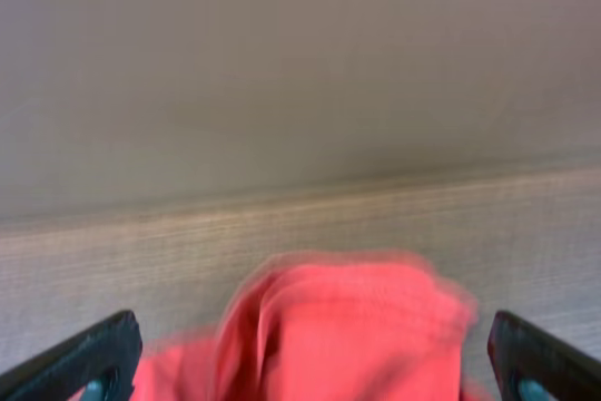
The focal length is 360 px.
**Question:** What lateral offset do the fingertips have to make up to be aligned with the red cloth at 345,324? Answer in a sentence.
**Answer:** Compared with the fingertips, the red cloth at 345,324 sits off to the side by 1.3 cm to the right.

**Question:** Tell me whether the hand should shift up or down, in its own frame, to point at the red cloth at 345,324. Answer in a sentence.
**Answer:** To aim directly at the red cloth at 345,324, the end effector must shift, in its own frame, down.

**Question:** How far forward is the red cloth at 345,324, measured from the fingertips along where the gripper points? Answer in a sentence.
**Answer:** The forward distance from the fingertips along the approach axis to the red cloth at 345,324 is 4.3 cm.

